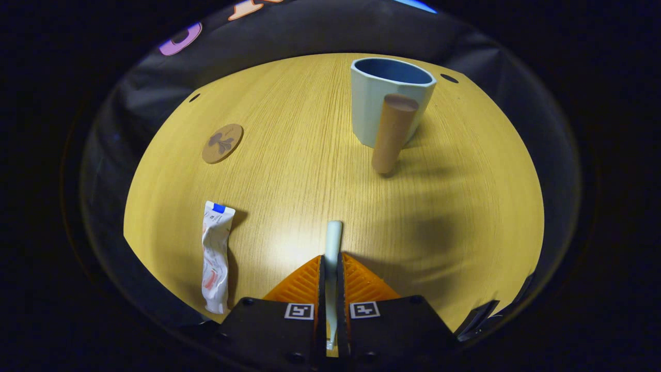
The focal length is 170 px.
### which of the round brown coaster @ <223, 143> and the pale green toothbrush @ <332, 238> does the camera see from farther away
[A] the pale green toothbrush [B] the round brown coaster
B

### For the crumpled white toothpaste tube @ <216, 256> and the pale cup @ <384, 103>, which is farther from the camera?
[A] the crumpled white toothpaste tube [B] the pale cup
A

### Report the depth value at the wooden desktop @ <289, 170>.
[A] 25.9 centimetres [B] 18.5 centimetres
B

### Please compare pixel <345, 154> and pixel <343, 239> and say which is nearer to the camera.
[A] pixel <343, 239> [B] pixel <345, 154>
A

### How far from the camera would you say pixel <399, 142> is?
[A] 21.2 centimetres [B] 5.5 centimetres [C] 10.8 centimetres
C

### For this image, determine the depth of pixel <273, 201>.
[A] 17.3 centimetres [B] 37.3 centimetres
A

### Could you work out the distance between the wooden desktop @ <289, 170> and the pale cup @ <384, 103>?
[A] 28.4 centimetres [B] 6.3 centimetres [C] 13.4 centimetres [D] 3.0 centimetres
C

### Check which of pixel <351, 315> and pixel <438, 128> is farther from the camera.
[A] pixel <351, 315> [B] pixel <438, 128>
B

